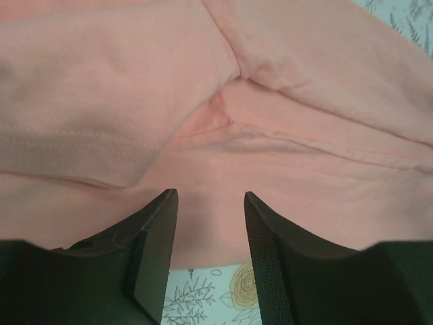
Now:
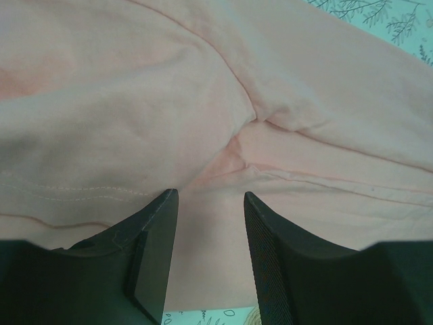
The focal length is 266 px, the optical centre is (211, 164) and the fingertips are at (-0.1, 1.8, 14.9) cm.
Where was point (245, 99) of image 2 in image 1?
[229, 53]
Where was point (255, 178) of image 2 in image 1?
[240, 134]
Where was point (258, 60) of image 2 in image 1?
[242, 15]
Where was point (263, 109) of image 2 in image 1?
[247, 65]
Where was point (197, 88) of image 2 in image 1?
[180, 33]
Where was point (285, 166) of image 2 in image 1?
[268, 124]
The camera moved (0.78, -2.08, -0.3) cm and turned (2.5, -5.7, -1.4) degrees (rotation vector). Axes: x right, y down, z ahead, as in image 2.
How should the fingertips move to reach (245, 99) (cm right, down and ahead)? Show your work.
Match in image 1: (229, 53)
Lens distortion: small
Without the rotation = (229, 53) rotated by (-2.5, 5.7, 1.4) degrees = (258, 66)
Parallax in y = 66 - 99 = -33 px
Pixels from centre = 66 - 164 = -98 px
Depth = (focal length · move down - pixels from centre · move ahead) / parallax = (266 · (-2.08) - (-98) · (-0.3)) / (-33) = (-553.28 - 29.4) / (-33) = -582.68 / (-33) = 17.7 cm
Right of the camera = (x - centre x) · depth / focal length = (245 - 211) · 17.7 / 266 = 2.3 cm
Down from the camera = (y - centre y) · depth / focal length = (99 - 164) · 17.7 / 266 = -4.3 cm
Offset = (right, down, depth) - fingertips = (2.3, -4.3, 17.7) - (-0.1, 1.8, 14.9) = (2.4, -6.1, 2.8) cm
Between the fingers? no
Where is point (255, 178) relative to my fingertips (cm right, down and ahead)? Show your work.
Match in image 1: (240, 134)
Lens distortion: small
Without the rotation = (240, 134) rotated by (-2.5, 5.7, 1.4) degrees = (268, 146)
Parallax in y = 146 - 178 = -32 px
Pixels from centre = 146 - 164 = -18 px
Depth = (focal length · move down - pixels from centre · move ahead) / parallax = (266 · (-2.08) - (-18) · (-0.3)) / (-32) = (-553.28 - 5.4) / (-32) = -558.68 / (-32) = 17.5 cm
Right of the camera = (x - centre x) · depth / focal length = (255 - 211) · 17.5 / 266 = 2.9 cm
Down from the camera = (y - centre y) · depth / focal length = (178 - 164) · 17.5 / 266 = 0.9 cm
Offset = (right, down, depth) - fingertips = (2.9, 0.9, 17.5) - (-0.1, 1.8, 14.9) = (3.0, -0.9, 2.6) cm
Between the fingers? no
